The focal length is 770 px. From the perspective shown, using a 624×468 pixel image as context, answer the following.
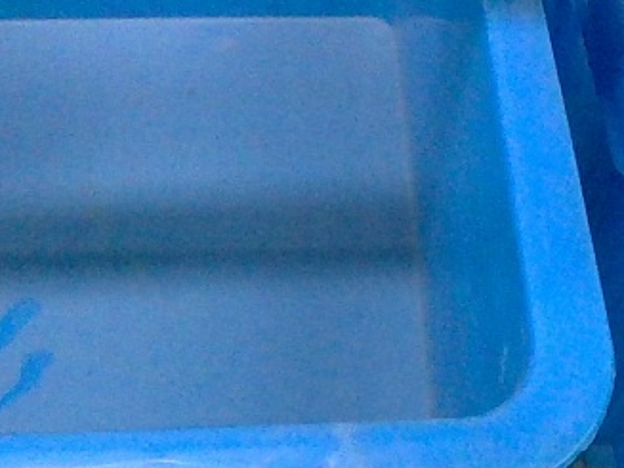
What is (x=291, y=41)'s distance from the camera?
1.413ft

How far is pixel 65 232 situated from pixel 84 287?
0.109 ft

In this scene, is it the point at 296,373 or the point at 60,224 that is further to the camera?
the point at 60,224

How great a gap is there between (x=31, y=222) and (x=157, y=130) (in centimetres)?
7.5

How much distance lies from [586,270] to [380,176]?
0.231 meters

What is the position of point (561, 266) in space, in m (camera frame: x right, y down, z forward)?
(0.050, 0.006, 0.152)

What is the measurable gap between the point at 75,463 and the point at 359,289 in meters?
0.211

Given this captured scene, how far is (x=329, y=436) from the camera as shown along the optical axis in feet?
0.458

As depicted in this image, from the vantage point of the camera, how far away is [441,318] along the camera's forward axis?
304 mm

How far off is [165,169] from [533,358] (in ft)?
0.916

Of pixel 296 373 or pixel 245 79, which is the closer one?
pixel 296 373

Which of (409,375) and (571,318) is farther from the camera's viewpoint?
(409,375)

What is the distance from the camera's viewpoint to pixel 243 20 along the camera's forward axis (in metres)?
0.442

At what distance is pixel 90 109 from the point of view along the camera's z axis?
0.416 m

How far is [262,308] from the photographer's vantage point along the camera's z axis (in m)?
0.342

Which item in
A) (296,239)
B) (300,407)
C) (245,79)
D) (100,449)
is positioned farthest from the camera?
(245,79)

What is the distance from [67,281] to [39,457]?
22.2 cm

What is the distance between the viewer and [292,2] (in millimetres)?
432

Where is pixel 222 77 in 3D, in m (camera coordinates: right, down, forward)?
(-0.045, -0.080, 0.421)

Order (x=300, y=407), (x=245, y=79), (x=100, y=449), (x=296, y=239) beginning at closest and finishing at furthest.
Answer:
(x=100, y=449) → (x=300, y=407) → (x=296, y=239) → (x=245, y=79)

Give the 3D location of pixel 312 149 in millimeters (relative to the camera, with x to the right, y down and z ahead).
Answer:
(1, -40, 390)

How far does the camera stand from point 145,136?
404mm

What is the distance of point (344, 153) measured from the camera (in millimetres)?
388
